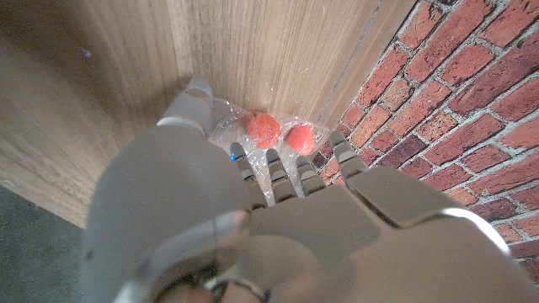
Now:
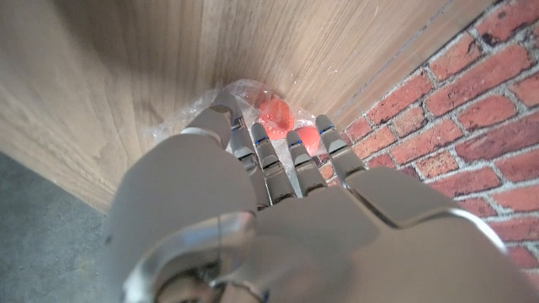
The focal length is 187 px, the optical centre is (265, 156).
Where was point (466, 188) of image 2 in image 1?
[471, 140]
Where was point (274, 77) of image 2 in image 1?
[251, 90]
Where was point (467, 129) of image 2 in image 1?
[453, 84]
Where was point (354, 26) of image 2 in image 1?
[309, 27]
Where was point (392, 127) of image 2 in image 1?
[383, 104]
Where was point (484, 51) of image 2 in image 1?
[444, 11]
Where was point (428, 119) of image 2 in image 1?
[414, 87]
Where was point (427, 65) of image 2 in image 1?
[397, 39]
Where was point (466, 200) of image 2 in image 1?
[476, 152]
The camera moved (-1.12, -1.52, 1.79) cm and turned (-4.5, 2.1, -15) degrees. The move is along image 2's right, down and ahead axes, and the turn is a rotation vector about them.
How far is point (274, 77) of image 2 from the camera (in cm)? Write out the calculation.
In image 1: (251, 90)
Lens distortion: small, but non-square pixels can throw off triangulation
Depth by eye ≈ 17.7 cm
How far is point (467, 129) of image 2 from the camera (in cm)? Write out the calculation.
In image 1: (453, 84)
Lens distortion: small, but non-square pixels can throw off triangulation
Depth by eye ≈ 47.7 cm
